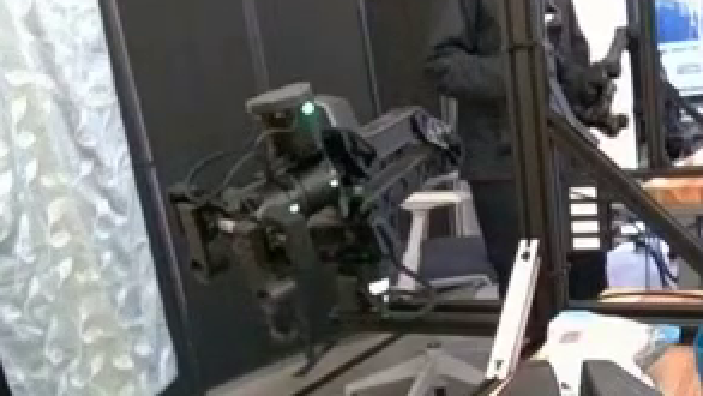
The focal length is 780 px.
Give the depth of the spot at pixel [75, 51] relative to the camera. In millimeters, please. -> 2732
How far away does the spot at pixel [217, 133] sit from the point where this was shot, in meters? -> 3.205
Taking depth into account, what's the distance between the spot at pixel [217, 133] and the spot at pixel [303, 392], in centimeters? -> 106.8
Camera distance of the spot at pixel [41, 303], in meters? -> 2.432
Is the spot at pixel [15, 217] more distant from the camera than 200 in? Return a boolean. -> False
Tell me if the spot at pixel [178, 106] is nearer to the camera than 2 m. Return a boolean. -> False
